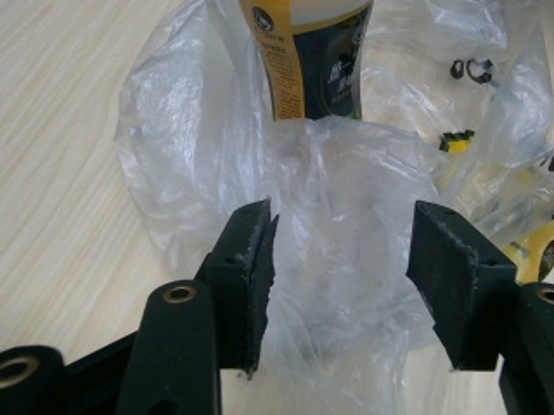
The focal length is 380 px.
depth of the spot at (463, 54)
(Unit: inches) The depth is 9.5 inches.
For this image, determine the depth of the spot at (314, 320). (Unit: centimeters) Its depth is about 19.8 centimeters.
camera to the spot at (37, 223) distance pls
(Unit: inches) I'd estimate 10.2 inches.
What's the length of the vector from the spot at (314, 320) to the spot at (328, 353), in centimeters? Just about 1.9 centimeters.
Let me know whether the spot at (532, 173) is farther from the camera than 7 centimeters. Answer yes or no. Yes.
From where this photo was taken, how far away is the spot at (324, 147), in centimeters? Roughly 17.4 centimeters.
